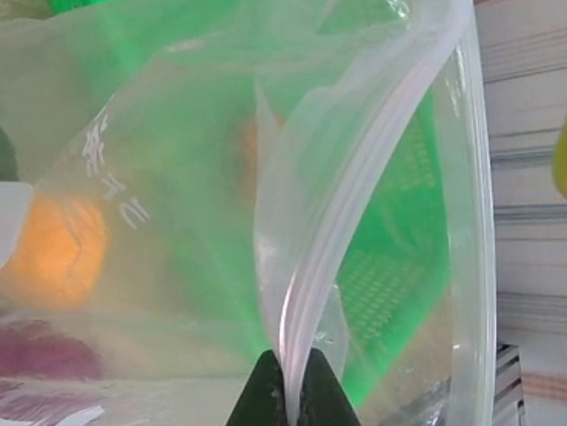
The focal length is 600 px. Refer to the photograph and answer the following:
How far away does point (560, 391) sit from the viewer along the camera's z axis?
0.78 meters

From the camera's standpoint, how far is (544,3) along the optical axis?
0.73 meters

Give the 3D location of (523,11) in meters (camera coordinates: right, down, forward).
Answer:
(0.305, -0.256, 0.744)

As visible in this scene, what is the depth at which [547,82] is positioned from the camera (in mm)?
736

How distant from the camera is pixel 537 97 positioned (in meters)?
0.75

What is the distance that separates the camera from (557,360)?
2.554 feet

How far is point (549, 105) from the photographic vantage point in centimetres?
74.0

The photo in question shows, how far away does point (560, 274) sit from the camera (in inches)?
29.91

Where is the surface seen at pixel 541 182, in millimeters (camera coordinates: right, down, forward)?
(328, -39, 759)

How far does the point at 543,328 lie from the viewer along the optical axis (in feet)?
2.57

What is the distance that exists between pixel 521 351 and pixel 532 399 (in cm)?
6.4

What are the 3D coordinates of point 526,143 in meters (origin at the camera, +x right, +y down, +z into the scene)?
(0.313, -0.089, 0.766)

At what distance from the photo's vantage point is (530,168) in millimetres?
766
